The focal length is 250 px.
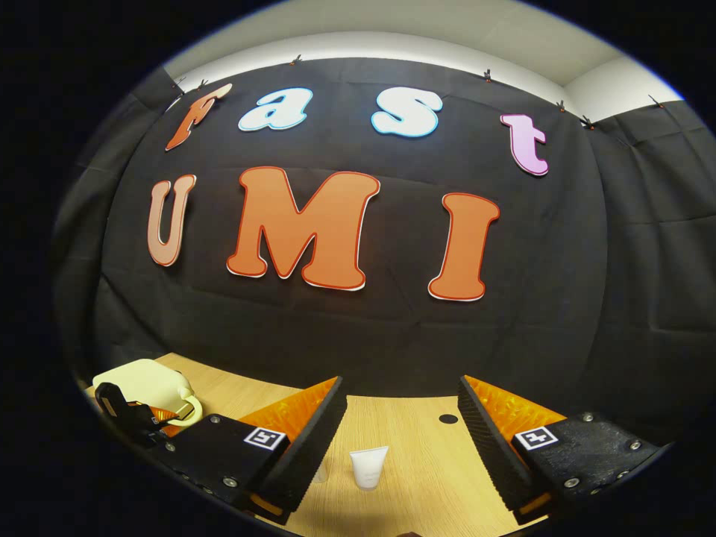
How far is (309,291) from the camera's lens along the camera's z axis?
0.581 meters

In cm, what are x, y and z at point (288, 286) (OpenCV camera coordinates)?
(-17.7, 4.8, 58.0)

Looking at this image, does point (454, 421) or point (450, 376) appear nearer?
point (454, 421)

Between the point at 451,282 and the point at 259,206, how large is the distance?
1.797 ft

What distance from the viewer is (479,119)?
54.8cm

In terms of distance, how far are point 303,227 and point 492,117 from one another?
2.390 ft

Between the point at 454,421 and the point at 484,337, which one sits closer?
the point at 454,421

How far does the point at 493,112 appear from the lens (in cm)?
54.4

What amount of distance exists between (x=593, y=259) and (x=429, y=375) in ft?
2.592

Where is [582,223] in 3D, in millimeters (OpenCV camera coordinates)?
(801, -203, 563)

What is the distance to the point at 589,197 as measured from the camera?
0.550 metres

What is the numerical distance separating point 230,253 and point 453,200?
612 millimetres

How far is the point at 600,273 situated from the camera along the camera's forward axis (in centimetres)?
56.8

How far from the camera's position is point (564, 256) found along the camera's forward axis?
578 millimetres

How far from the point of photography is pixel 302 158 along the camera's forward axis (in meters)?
0.558

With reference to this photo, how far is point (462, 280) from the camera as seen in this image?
22.92 inches

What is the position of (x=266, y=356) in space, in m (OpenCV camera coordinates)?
(-0.275, 0.280, 0.614)

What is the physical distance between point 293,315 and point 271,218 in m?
0.282

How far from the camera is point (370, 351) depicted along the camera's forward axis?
1.982 feet

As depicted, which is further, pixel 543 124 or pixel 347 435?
pixel 543 124

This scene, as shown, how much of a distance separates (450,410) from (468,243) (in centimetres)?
55.4
